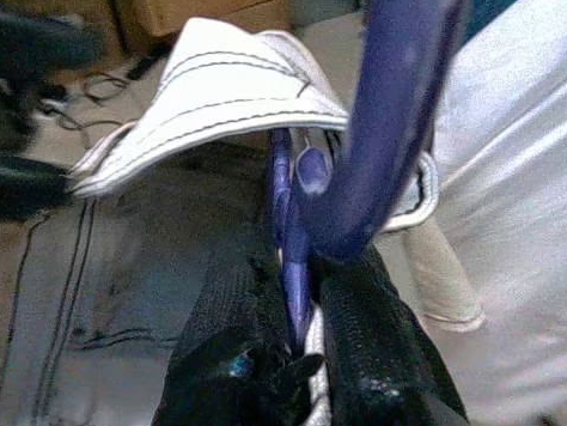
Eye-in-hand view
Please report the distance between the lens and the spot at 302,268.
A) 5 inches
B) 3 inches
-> B)
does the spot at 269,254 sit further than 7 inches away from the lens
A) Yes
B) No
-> B)
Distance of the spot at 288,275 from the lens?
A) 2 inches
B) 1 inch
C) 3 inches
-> C)
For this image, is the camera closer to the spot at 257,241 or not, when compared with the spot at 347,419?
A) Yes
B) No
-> B)
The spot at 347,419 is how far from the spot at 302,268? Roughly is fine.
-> 1 inch
